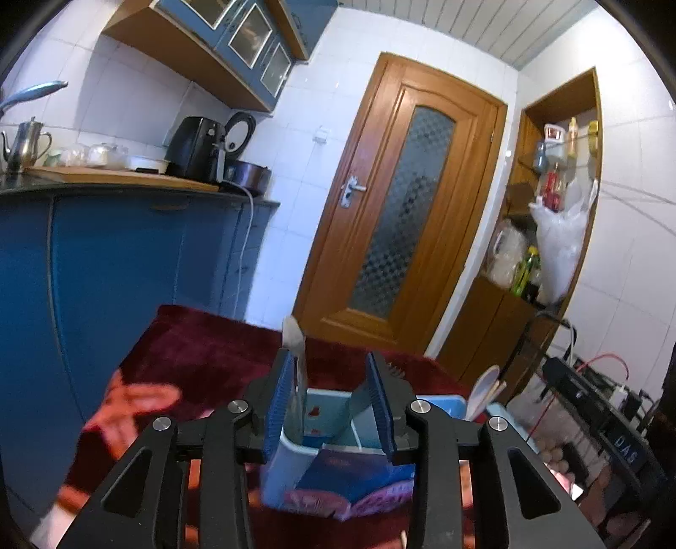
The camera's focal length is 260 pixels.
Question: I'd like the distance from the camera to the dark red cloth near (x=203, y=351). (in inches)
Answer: ~13.3 inches

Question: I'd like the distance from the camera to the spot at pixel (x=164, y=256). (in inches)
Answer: ~25.7 inches

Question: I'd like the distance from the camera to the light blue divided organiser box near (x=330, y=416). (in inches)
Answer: ~8.1 inches

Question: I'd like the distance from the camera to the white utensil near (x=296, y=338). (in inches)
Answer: ~5.9 inches

